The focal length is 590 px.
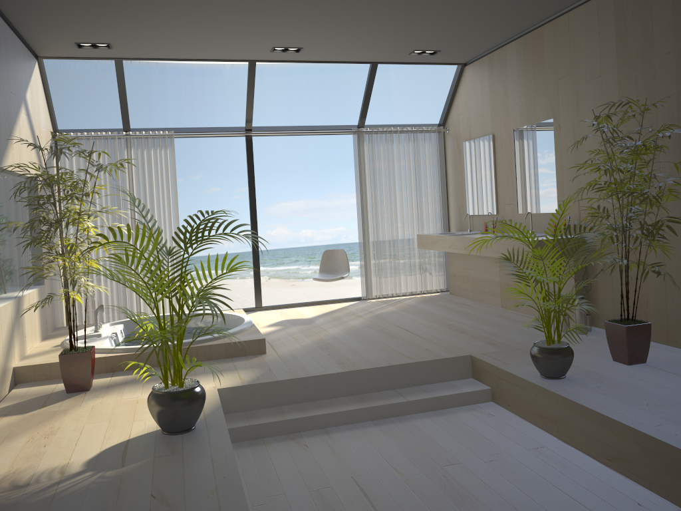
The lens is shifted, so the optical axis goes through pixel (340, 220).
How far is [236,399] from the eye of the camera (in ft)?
12.6

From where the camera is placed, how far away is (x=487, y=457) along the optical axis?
3177 mm

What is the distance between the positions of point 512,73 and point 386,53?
1.32m

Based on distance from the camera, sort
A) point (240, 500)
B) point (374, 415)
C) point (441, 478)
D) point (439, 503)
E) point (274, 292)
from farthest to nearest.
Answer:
point (274, 292), point (374, 415), point (441, 478), point (439, 503), point (240, 500)

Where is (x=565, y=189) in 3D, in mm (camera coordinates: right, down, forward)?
(2019, -277, 5280)

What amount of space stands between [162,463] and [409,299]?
475 cm

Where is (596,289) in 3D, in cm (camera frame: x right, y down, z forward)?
(216, 58, 496)

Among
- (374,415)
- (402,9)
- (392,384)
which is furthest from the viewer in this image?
(402,9)

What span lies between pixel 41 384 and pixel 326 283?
526 inches

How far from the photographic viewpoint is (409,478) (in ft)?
9.77

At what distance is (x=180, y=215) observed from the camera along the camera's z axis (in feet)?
54.2

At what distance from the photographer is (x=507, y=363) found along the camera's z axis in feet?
13.2

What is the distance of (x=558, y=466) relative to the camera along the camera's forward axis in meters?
3.03

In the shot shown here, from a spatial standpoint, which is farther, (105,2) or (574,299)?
(105,2)

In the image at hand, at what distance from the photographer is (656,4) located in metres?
4.20

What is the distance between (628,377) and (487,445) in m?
1.00

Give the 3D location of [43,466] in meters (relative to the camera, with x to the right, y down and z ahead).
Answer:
(-1.38, 1.14, 2.74)

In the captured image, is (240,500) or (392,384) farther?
(392,384)

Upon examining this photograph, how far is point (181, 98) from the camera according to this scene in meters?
16.6

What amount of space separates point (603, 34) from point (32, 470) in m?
4.84

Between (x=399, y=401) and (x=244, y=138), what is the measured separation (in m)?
14.0

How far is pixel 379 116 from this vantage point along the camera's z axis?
57.1 ft

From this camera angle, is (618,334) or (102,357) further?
(102,357)
